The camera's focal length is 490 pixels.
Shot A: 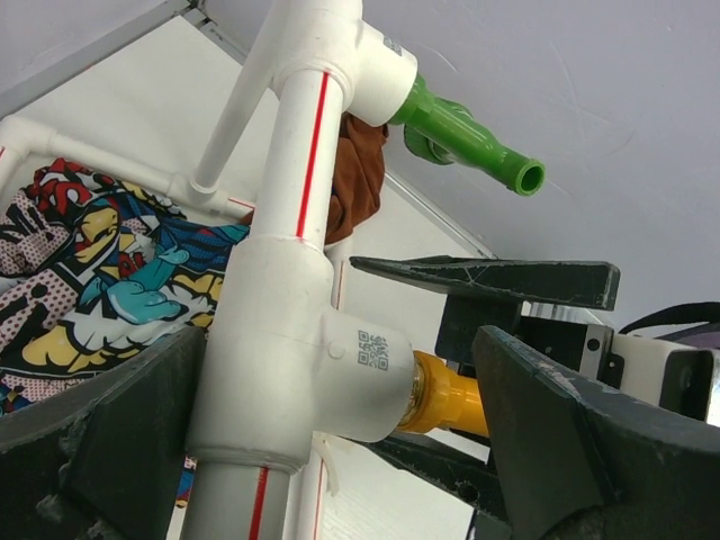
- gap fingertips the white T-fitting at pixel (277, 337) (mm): 25
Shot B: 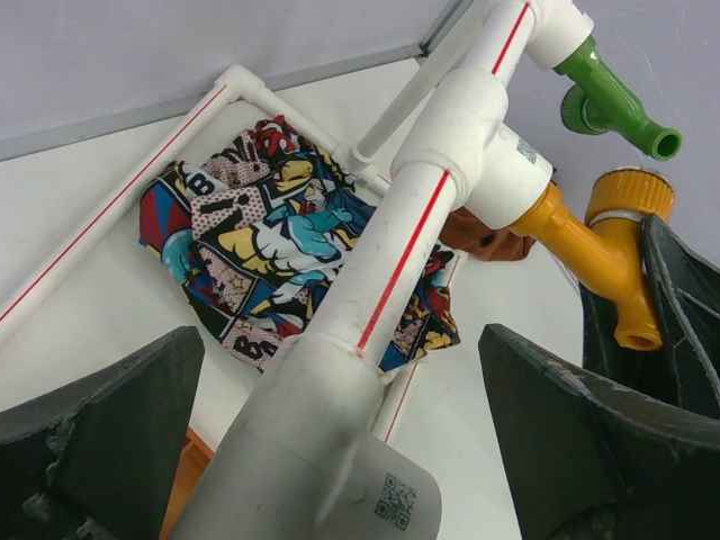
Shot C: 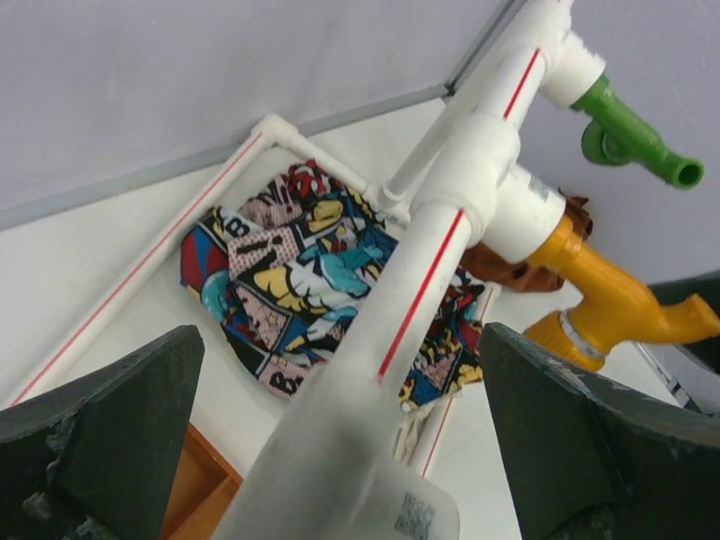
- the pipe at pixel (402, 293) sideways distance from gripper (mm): right by 22
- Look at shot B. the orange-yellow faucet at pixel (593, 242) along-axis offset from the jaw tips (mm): 71
